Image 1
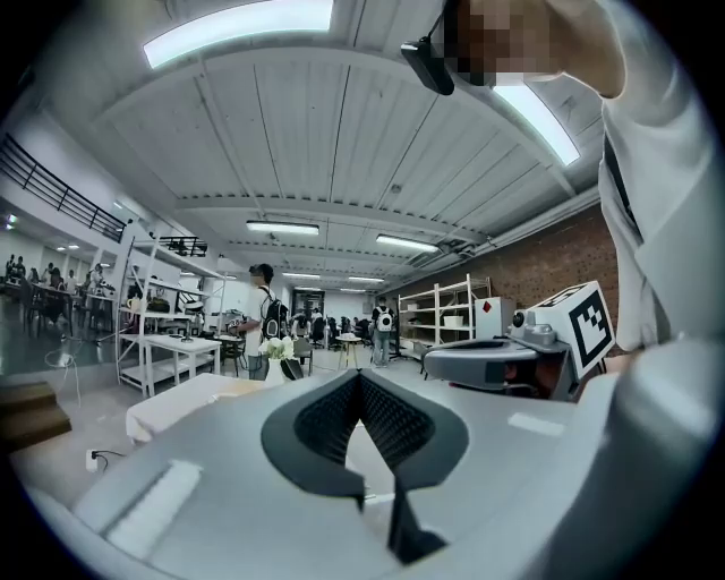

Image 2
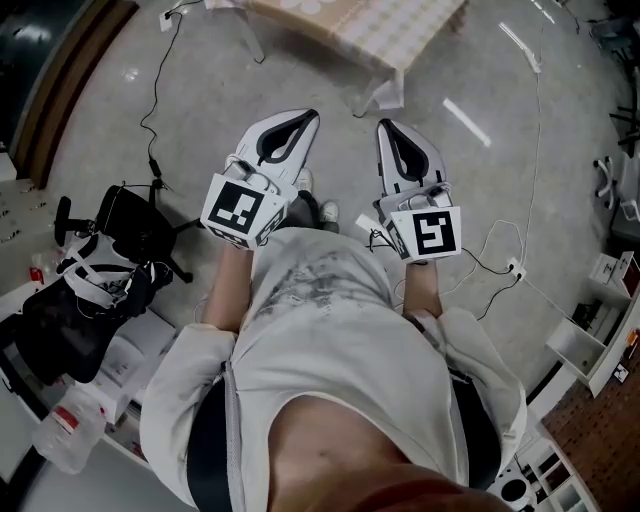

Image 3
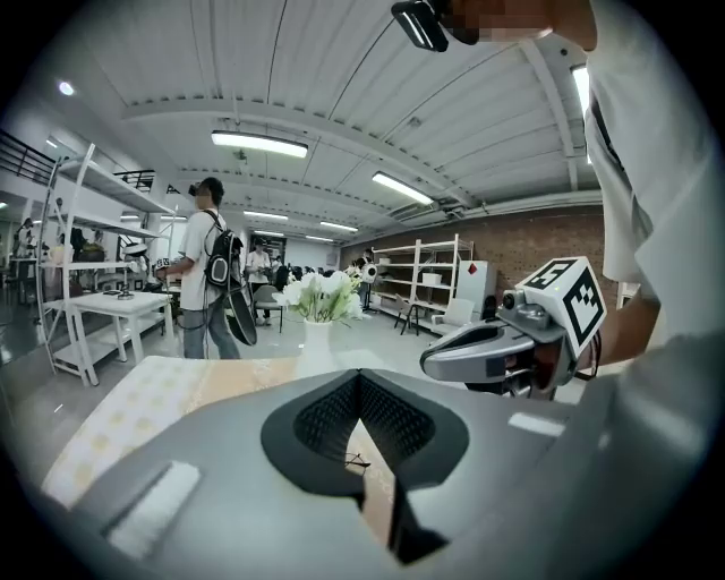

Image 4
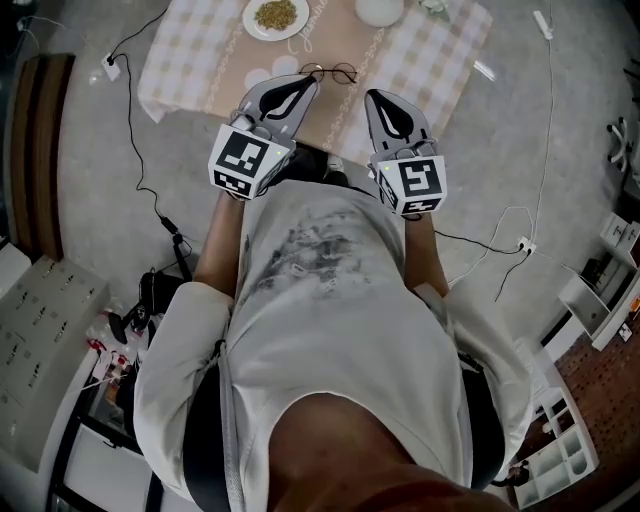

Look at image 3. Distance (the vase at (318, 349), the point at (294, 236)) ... 5.48m
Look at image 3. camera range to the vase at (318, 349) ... 0.33m
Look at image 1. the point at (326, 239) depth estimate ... 3.91m
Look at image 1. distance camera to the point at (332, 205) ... 2.54m
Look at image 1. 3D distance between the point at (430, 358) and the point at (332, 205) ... 2.78m
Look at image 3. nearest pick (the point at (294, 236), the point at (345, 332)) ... the point at (345, 332)
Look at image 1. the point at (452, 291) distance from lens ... 3.82m
